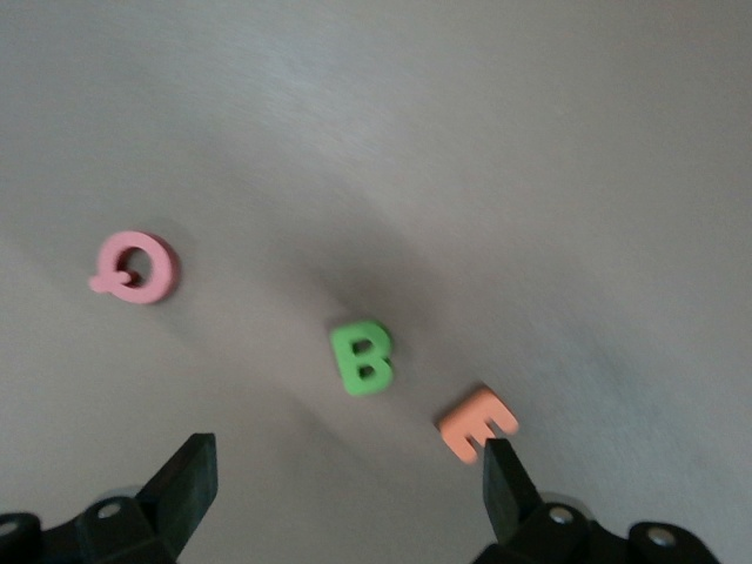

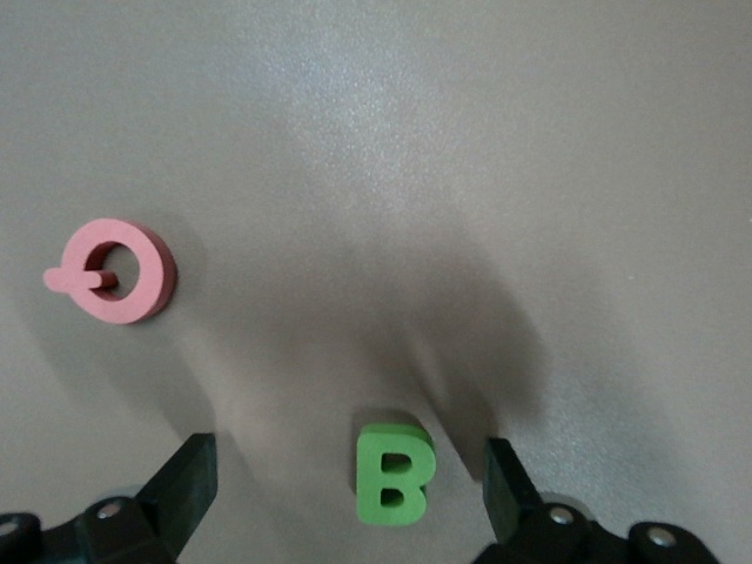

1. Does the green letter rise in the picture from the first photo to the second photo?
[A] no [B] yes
[A] no
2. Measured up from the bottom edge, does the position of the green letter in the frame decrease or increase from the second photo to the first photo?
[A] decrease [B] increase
[B] increase
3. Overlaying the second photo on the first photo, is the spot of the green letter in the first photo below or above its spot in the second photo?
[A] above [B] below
[A] above
